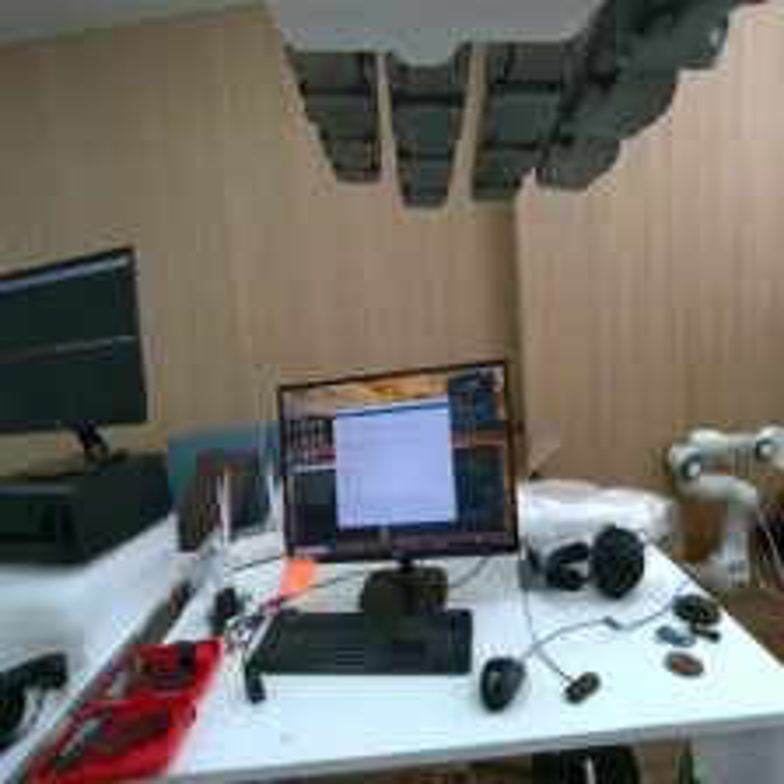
- From this photo, how wide is the monitor? No need to be exact. Reply in plain English.
- Somewhere near 52cm.
- Can you tell how far the monitor is from the camera? No need to be exact. Reply in plain English.
- Somewhere near 108cm.
